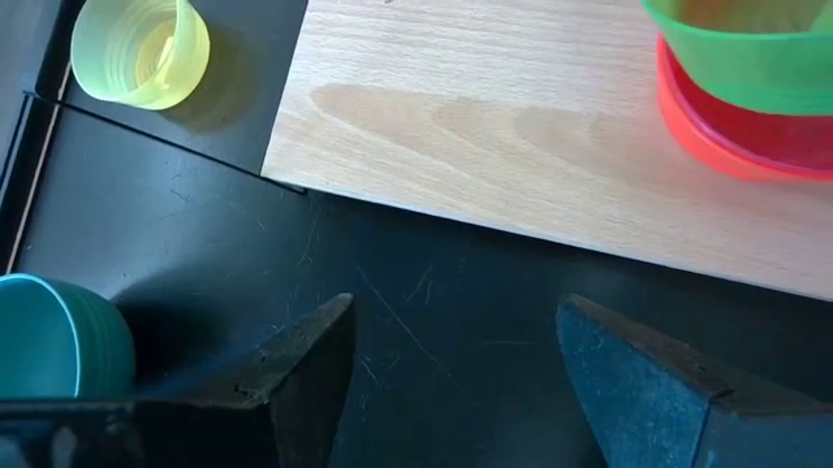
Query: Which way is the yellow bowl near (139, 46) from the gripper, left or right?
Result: left
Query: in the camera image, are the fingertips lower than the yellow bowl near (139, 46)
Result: yes
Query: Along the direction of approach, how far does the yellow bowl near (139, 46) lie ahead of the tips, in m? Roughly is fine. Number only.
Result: 0.34
